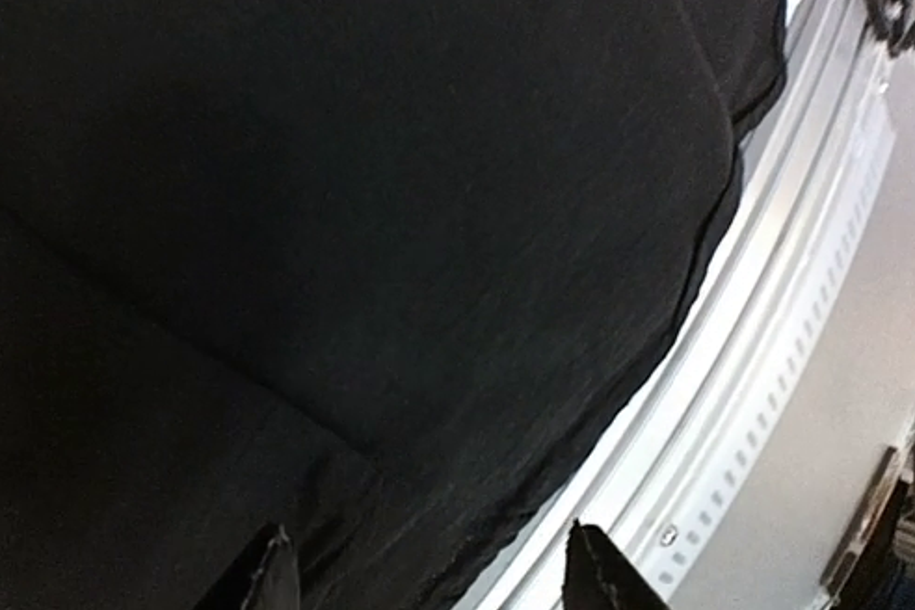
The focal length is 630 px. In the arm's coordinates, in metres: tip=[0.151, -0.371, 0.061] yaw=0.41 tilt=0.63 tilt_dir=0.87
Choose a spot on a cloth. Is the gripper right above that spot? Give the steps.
Cloth: pixel (292, 185)
Spot straight below the gripper: (305, 427)
Offset right in the image ≈ 0.001 m
Offset up in the image ≈ 0.055 m
Image right, in the arm's axes = (cos(yaw), sin(yaw)) = (cos(0.41), sin(0.41)) = (0.917, 0.399)
Image up, in the arm's axes = (-sin(yaw), cos(yaw)) = (-0.399, 0.917)
Move = offset right · image right + offset up · image up = 0.001 · (0.917, 0.399) + 0.055 · (-0.399, 0.917) = (-0.021, 0.051) m
Goal = tip + move = (0.151, -0.371) + (-0.021, 0.051) = (0.130, -0.320) m
Length of the move = √((-0.021)² + 0.051²) = 0.055 m
Lined up (within 0.02 m)? 0.055 ≥ 0.02, so no
